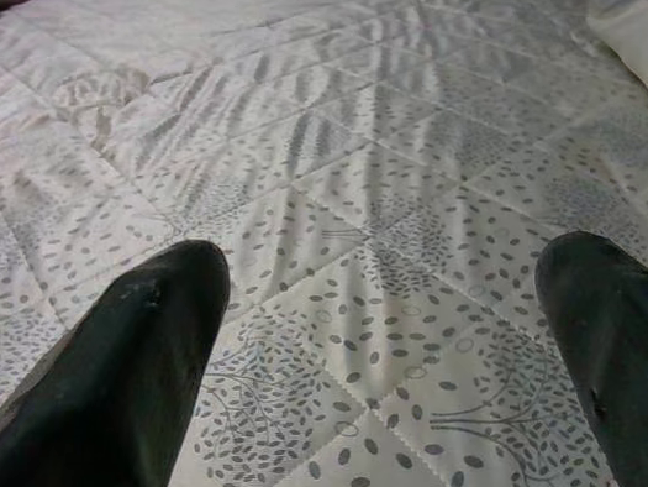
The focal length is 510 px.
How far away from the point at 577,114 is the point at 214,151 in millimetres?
350

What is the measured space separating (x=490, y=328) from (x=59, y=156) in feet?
1.37

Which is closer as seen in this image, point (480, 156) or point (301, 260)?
point (301, 260)

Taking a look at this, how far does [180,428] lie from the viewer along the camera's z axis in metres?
0.08

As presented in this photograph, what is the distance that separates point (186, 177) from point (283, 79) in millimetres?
205

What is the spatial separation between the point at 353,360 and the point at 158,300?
0.714 ft

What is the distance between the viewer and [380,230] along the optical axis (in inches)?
14.24

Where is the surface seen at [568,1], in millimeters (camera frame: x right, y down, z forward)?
(366, -362, 725)

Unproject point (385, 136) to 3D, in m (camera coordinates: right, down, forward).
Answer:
(0.057, -0.099, 0.464)

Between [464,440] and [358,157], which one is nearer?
[464,440]

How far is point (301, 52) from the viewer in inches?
25.31

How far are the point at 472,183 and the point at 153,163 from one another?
27.9 centimetres

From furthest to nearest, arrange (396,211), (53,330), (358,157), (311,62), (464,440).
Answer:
1. (311,62)
2. (358,157)
3. (396,211)
4. (53,330)
5. (464,440)

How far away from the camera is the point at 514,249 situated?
0.34 metres

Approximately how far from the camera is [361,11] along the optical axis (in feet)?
2.46

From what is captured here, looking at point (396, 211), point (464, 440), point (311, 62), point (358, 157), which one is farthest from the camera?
point (311, 62)

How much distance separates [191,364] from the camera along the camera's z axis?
85 mm

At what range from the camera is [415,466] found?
0.23 metres

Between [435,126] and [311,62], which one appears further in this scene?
[311,62]

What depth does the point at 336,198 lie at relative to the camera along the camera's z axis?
39.7 centimetres

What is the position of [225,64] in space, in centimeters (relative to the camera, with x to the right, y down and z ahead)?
(-12.2, -22.1, 62.8)

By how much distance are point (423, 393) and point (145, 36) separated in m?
0.68

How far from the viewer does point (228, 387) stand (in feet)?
0.90
